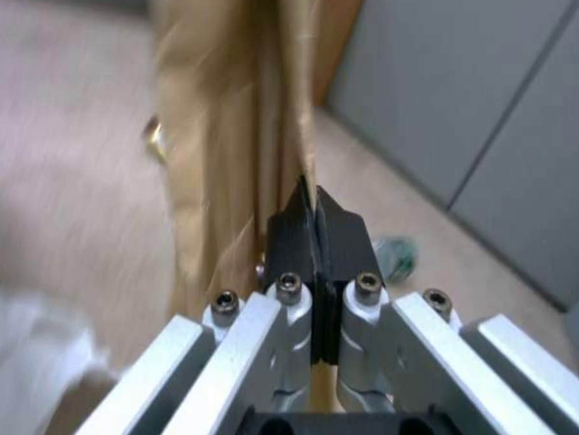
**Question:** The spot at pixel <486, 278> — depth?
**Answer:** Around 752 mm.

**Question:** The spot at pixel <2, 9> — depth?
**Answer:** Around 502 mm.

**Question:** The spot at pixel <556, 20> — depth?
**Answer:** Around 835 mm.

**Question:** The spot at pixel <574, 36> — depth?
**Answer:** Around 822 mm.

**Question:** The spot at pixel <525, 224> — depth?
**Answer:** Around 959 mm.

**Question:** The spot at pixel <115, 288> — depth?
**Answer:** Around 286 mm.

